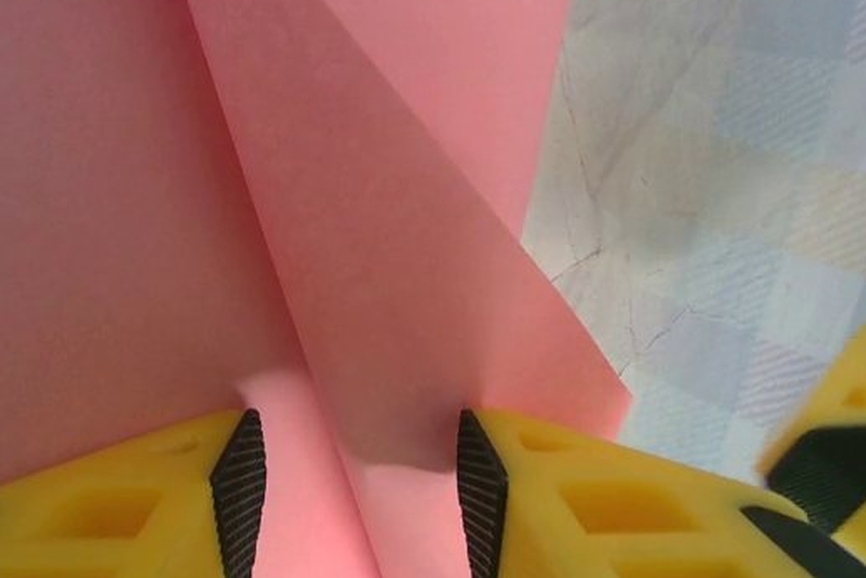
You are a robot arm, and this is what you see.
Tell me the distance from the viewpoint to the paper at (252, 91).
8 cm.
Compared with the jaws, is the paper at (252, 91) on the left or the right?
Left.
wrist camera: gripper needs up or down to point at the paper at (252, 91)?
Up.
